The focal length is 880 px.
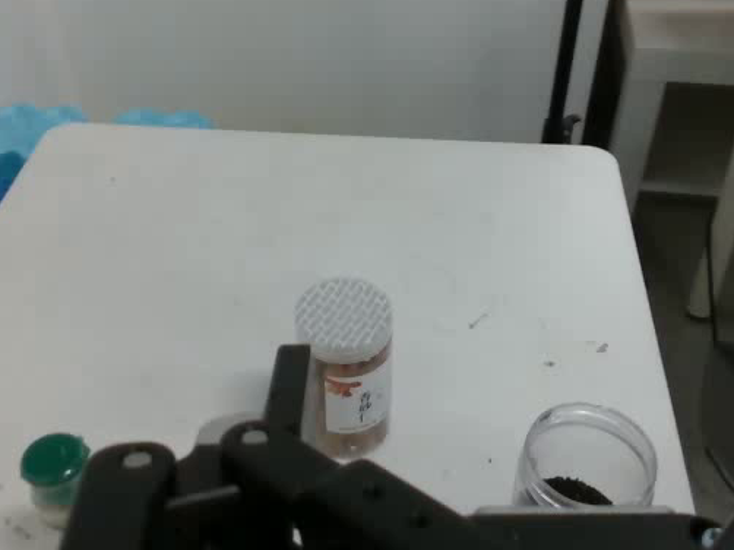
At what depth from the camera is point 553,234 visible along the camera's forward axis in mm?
806

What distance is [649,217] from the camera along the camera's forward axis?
1.642m

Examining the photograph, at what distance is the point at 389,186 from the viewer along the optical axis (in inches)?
33.83

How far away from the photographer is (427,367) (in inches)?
27.14

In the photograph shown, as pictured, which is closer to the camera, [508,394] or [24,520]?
[24,520]

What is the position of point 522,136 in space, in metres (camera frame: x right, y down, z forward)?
(0.240, -0.214, 1.366)

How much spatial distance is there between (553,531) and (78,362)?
63.2 centimetres

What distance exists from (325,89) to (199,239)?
581 mm

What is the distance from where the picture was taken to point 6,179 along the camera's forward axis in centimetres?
99.8

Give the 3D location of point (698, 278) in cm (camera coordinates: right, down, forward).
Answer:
(53.0, 0.6, 142.6)

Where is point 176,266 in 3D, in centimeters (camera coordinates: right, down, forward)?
(-16.7, -0.7, 77.5)

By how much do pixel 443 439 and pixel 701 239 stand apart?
3.659 ft

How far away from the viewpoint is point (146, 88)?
1.331 meters

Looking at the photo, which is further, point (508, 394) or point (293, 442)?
point (508, 394)

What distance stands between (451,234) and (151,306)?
0.273 m

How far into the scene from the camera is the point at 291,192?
0.852 m

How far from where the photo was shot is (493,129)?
4.458 feet

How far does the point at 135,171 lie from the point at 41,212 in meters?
0.098

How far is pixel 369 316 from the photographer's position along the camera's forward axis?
0.567m

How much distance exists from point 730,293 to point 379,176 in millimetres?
883

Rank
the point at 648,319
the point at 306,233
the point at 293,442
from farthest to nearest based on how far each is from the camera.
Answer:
the point at 306,233 → the point at 648,319 → the point at 293,442

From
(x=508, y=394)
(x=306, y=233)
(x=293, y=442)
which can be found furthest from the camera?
(x=306, y=233)

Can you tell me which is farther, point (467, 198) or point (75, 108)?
point (75, 108)
